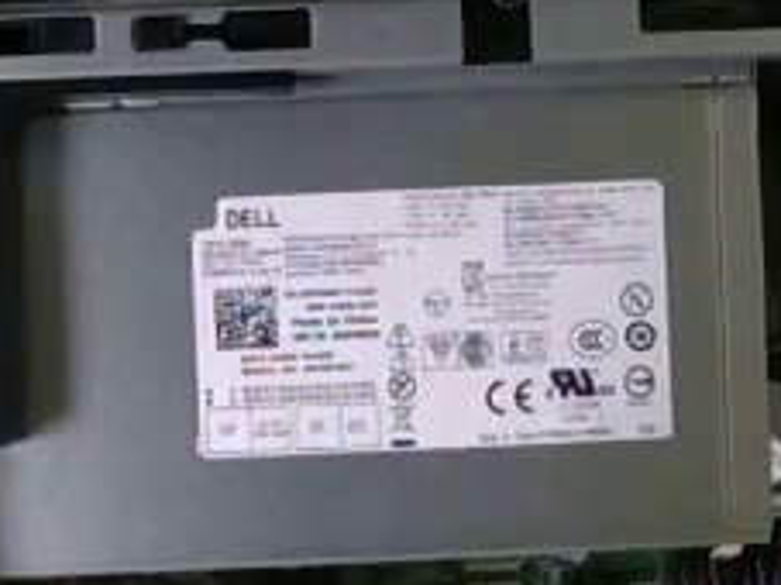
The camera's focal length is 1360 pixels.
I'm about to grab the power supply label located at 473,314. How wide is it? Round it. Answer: approximately 4 centimeters
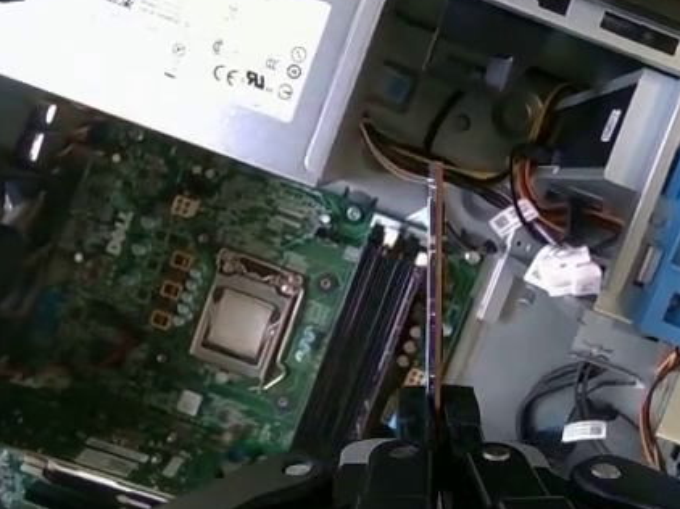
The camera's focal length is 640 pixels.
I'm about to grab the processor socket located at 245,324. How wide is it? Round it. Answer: approximately 5 centimeters
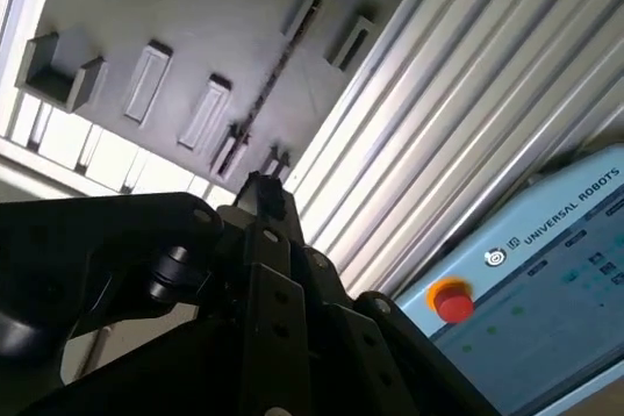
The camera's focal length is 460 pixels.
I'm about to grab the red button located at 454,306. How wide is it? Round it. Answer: approximately 3 centimeters
